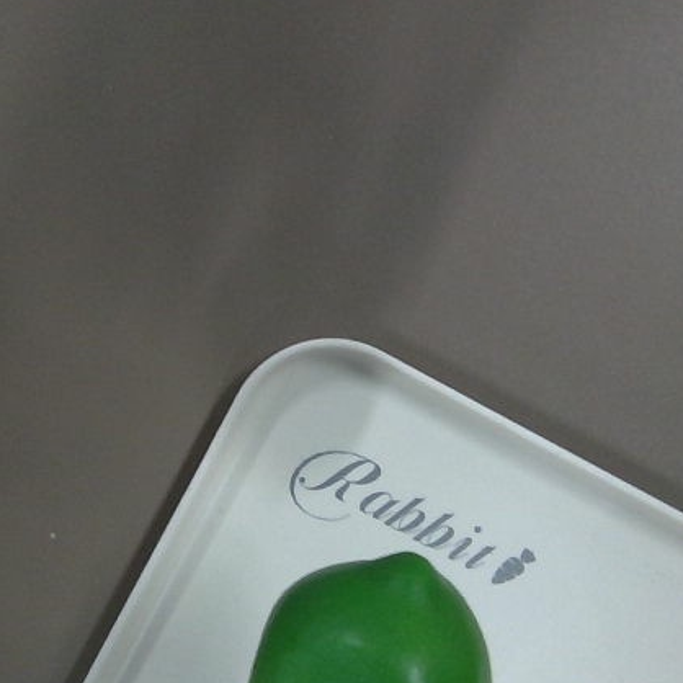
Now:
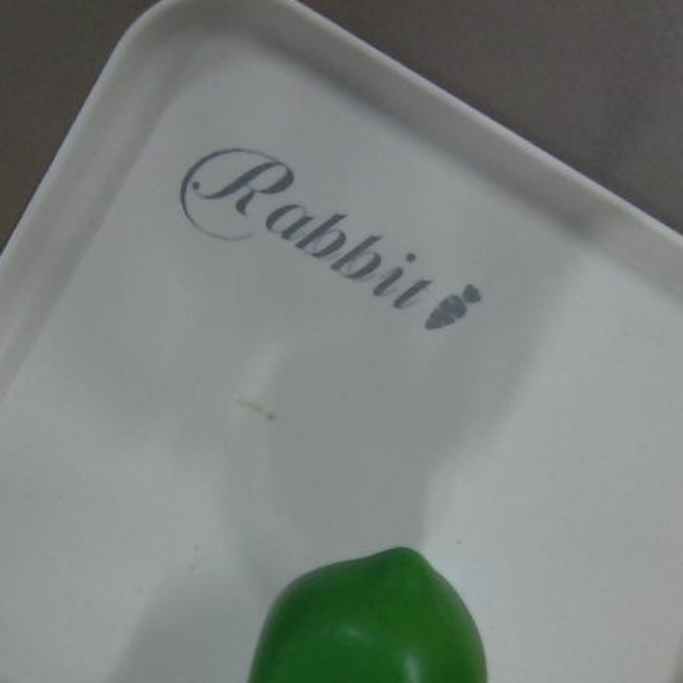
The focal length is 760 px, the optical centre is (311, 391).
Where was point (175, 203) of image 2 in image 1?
[286, 493]
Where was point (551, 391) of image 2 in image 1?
[593, 628]
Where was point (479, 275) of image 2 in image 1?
[533, 541]
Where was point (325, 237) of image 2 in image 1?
[408, 516]
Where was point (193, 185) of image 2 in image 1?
[300, 479]
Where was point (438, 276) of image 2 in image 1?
[501, 543]
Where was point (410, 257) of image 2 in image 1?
[477, 529]
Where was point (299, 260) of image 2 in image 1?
[387, 534]
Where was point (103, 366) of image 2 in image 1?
[234, 621]
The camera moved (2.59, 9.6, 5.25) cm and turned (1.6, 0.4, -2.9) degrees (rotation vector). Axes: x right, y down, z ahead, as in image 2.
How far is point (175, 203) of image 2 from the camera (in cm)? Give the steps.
Same point in image 1: (286, 493)
Lens distortion: small
With the camera's turn undone = (286, 493) rotated by (-1.6, -0.4, 2.9) degrees = (275, 513)
Parallax in y = 513 - 203 = 310 px
Pixels from centre = 513 - 391 = 122 px
Depth = (focal length * move down - pixels from centre * move ahead) / parallax = (760 * 9.6 - 122 * 5.25) / 310 = (7296 - 640.5) / 310 = 6655.5 / 310 = 21.5 cm
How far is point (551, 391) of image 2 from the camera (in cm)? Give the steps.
Same point in image 1: (593, 628)
Lens distortion: small
With the camera's turn undone = (593, 628) rotated by (-1.6, -0.4, 2.9) degrees = (577, 665)
Parallax in y = 665 - 391 = 274 px
Pixels from centre = 665 - 391 = 274 px
Depth = (focal length * move down - pixels from centre * move ahead) / parallax = (760 * 9.6 - 274 * 5.25) / 274 = (7296 - 1438.5) / 274 = 5857.5 / 274 = 21.4 cm
